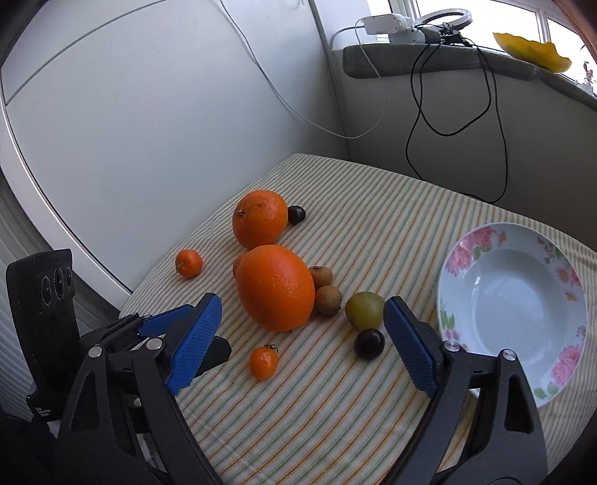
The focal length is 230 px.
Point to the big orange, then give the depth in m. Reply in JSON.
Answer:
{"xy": [275, 287], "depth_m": 0.166}

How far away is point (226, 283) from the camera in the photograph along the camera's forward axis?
252mm

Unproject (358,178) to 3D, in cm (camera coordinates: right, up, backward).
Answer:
(8.5, 8.5, -32.6)

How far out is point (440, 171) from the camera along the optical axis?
1.427ft

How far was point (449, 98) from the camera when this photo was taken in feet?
1.01

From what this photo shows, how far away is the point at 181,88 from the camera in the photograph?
0.852 ft

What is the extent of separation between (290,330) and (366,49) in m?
0.53

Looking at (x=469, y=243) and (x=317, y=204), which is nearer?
(x=469, y=243)

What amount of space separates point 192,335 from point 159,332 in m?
0.12

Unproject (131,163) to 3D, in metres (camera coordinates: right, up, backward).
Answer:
(-0.243, 0.105, -0.251)

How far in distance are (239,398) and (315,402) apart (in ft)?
0.21

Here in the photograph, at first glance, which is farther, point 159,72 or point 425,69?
point 425,69

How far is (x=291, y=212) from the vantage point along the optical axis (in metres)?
0.29

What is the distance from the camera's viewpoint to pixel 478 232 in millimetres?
168

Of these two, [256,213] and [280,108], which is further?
[280,108]

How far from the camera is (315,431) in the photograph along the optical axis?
0.403ft

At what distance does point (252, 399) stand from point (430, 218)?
0.850 ft

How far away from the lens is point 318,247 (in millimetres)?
256
